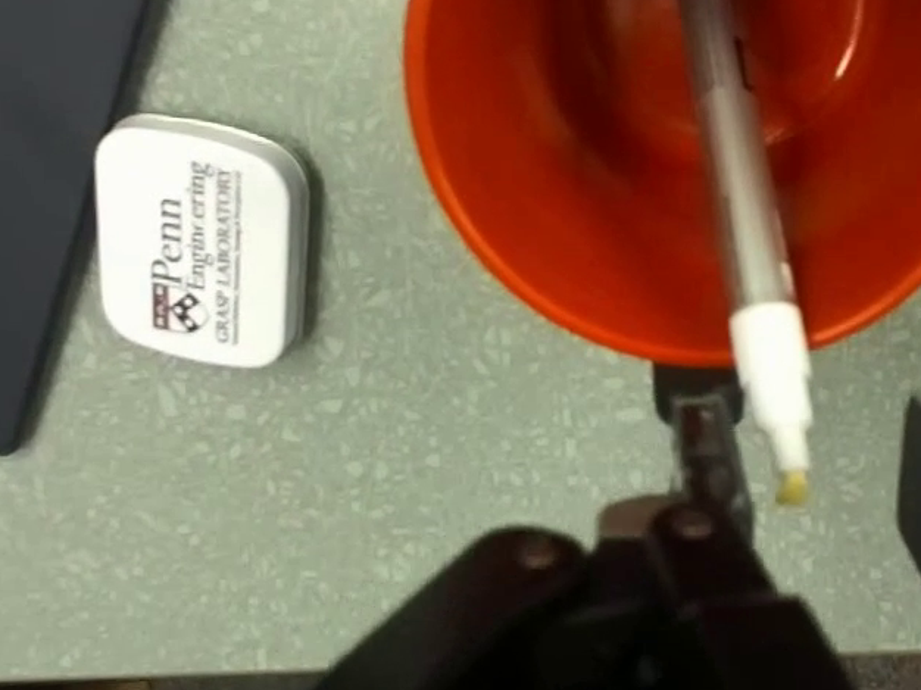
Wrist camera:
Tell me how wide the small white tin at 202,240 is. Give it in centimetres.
It's about 5.2 cm across.
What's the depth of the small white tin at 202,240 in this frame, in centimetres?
It's 25.9 cm away.
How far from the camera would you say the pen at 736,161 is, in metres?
Somewhere near 0.173 m.
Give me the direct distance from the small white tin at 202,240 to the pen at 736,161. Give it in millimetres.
Straight line: 146 mm.
